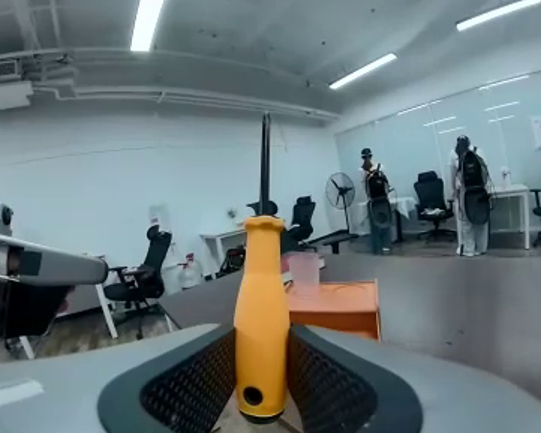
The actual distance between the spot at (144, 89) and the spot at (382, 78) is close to 4.22 m.
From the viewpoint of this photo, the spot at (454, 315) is 0.41 m away.
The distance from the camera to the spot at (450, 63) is 2.81 m.
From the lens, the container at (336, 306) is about 0.46 m away.
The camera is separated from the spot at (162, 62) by 2.81 m.
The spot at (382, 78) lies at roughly 3.82 m from the camera.
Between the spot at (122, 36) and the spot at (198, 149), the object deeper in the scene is the spot at (198, 149).
